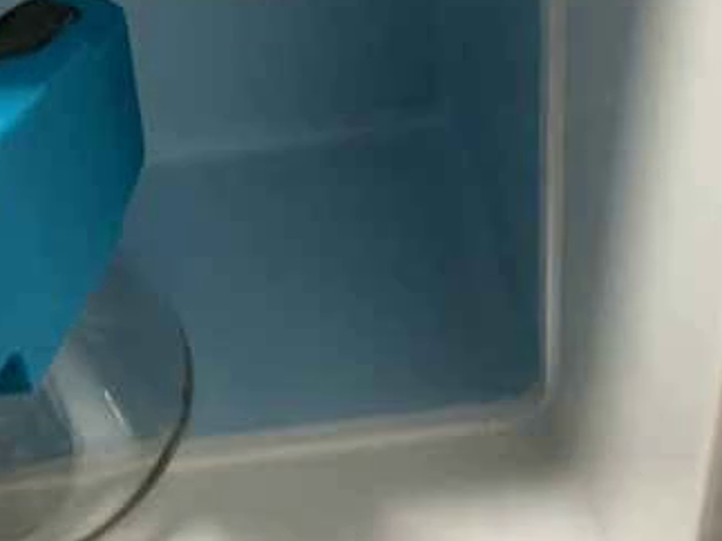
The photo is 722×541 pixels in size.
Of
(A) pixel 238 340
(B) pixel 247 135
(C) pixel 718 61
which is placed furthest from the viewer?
(B) pixel 247 135

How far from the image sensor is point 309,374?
0.243 m

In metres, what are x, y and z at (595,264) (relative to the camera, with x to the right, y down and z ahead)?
(0.041, -0.001, 0.168)

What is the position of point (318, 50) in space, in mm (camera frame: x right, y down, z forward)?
(-14, -70, 308)

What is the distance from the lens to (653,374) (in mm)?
143

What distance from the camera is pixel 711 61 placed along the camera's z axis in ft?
0.343

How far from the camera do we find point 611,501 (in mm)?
177

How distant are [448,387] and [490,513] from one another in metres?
0.035

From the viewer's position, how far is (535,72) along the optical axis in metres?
0.188

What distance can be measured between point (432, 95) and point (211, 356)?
122mm

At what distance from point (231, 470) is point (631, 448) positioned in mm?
98

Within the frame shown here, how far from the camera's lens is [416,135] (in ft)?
1.051

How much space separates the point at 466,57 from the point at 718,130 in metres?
0.172

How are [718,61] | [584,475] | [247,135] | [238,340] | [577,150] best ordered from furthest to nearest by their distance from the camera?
[247,135]
[238,340]
[584,475]
[577,150]
[718,61]

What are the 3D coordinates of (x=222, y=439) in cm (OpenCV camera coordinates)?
(-3.2, 3.9, 23.0)

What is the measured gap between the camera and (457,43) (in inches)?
11.03

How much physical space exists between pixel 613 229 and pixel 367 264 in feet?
0.413

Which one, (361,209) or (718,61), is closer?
(718,61)

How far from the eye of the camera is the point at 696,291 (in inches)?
4.72

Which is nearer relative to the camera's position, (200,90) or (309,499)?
(309,499)

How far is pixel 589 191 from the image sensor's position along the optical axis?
16.6 cm

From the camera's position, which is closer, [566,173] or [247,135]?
[566,173]

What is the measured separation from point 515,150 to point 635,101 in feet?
0.285
